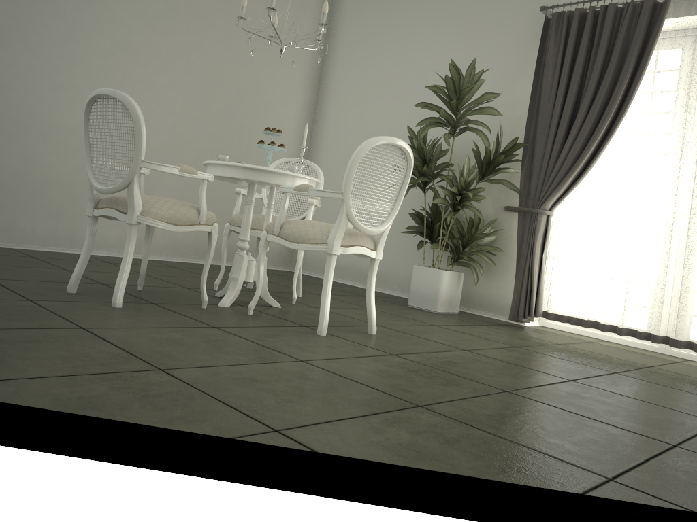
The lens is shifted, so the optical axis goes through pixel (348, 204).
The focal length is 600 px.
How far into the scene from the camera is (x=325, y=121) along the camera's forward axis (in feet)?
22.9

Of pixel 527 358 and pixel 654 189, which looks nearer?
pixel 527 358

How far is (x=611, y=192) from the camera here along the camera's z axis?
15.0 feet

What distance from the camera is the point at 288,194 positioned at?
3262mm

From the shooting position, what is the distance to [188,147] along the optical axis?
19.6 ft

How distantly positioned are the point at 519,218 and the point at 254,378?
3.45 metres

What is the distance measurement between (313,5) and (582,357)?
5.02 metres

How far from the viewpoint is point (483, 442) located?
5.56 feet

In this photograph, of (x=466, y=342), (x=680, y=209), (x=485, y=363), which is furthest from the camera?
(x=680, y=209)

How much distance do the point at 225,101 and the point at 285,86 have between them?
0.84 m

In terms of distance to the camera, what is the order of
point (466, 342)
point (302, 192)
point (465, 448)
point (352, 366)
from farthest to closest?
point (466, 342), point (302, 192), point (352, 366), point (465, 448)

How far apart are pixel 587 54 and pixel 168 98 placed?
3.76 m

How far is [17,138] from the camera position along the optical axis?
4853 mm

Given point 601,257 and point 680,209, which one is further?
point 601,257

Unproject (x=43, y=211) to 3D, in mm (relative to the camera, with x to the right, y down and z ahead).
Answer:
(-2555, 63, 5041)

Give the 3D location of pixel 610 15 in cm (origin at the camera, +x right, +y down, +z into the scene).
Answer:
(200, -144, 459)

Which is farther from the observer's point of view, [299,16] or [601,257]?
[299,16]

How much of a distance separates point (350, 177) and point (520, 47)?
3076 mm

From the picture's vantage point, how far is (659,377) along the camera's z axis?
3.34 meters

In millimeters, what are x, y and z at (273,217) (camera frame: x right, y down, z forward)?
(-526, 90, 4200)

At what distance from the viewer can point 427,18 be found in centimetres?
615

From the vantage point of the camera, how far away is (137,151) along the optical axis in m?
2.92

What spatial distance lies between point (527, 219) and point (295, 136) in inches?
122
